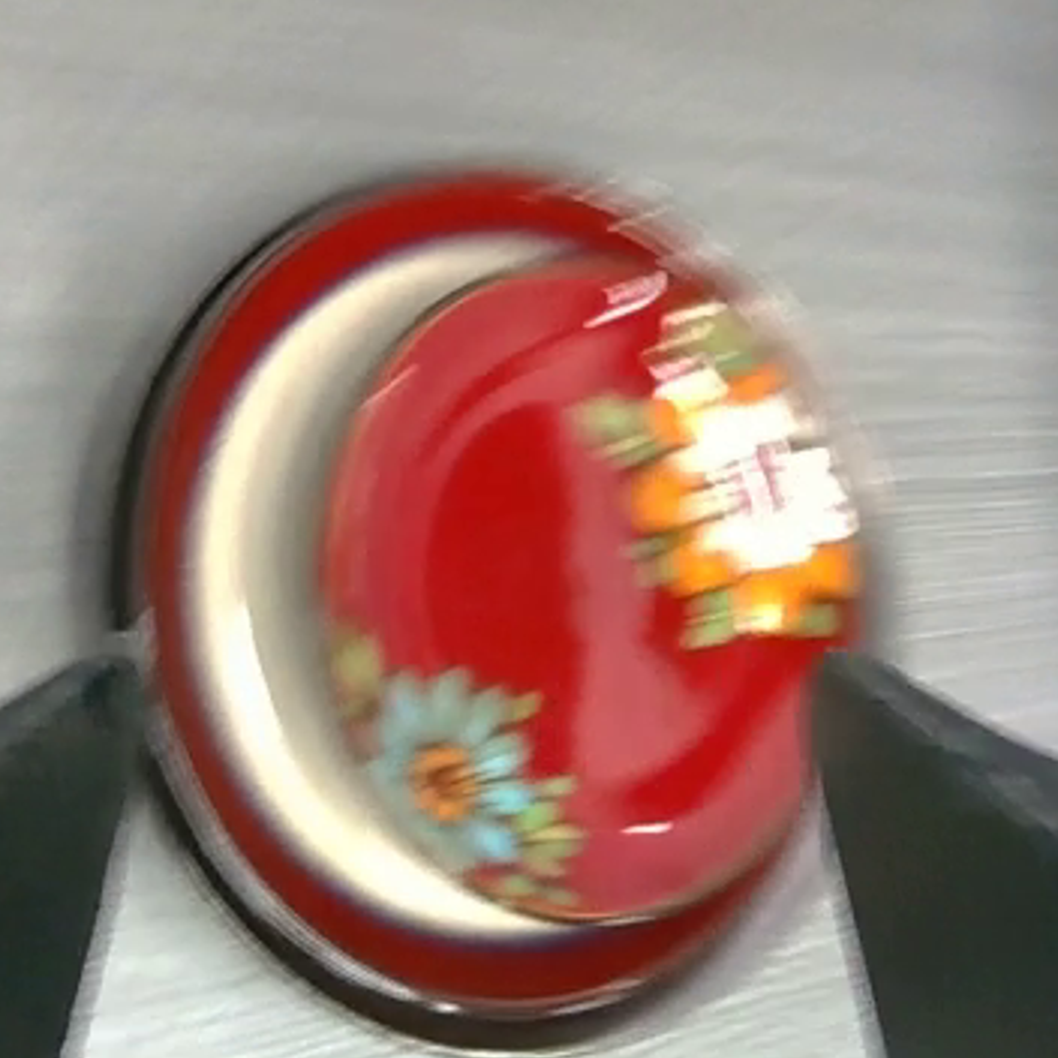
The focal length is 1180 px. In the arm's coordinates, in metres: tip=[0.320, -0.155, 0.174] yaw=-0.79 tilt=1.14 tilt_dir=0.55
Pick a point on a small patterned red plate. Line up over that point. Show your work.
Small patterned red plate: pixel (593, 533)
Where the gripper would land: (241, 716)
Offset right in the picture ≈ 0.085 m
Offset up in the picture ≈ 0.046 m
Picture right, in the arm's axes = (cos(yaw), sin(yaw)) = (cos(-0.79), sin(-0.79)) = (0.704, -0.710)
Picture up, in the arm's axes = (-sin(yaw), cos(yaw)) = (0.710, 0.704)
Move = offset right × picture right + offset up × picture up = 0.085 × (0.704, -0.710) + 0.046 × (0.710, 0.704) = (0.092, -0.028) m
New position = tip + move = (0.320, -0.155) + (0.092, -0.028) = (0.412, -0.183) m
Length of the move = √(0.092² + (-0.028)²) = 0.096 m
Already lined up (within 0.02 m)? 0.096 ≥ 0.02, so no
